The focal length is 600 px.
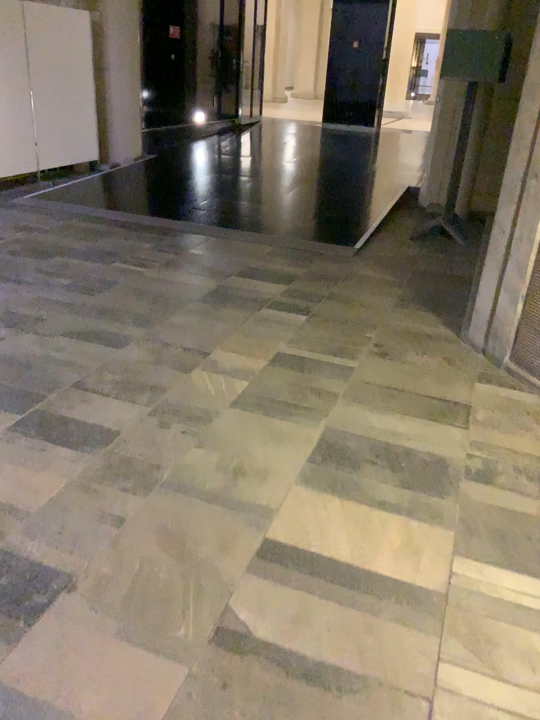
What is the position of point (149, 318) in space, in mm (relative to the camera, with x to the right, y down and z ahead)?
(-730, -209, 3646)

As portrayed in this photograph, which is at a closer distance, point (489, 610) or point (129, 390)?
point (489, 610)

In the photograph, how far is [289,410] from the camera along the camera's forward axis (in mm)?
2771

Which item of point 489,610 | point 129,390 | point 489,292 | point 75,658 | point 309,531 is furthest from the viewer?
point 489,292

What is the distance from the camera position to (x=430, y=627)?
172 cm

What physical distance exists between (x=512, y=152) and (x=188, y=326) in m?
1.98

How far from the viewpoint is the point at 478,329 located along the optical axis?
341 cm

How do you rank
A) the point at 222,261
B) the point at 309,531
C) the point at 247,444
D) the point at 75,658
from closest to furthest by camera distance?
the point at 75,658
the point at 309,531
the point at 247,444
the point at 222,261

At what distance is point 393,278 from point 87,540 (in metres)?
3.28

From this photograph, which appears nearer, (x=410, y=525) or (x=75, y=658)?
(x=75, y=658)

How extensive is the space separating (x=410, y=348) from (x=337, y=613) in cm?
202

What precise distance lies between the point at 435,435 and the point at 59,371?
71.8 inches

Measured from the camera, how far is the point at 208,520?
206 cm

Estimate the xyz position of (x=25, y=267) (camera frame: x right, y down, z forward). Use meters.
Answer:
(-1.80, -0.63, 4.43)

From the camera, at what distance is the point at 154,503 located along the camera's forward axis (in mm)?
2129

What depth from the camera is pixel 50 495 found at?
2.14 meters

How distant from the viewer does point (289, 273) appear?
182 inches

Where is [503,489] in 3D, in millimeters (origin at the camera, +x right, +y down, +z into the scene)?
(912, 534, 2326)

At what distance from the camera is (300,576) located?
1860mm

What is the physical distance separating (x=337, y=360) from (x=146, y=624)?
192 cm

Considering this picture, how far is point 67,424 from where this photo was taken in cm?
255

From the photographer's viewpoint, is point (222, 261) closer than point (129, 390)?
No

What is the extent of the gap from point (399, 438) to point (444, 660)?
1.10 metres
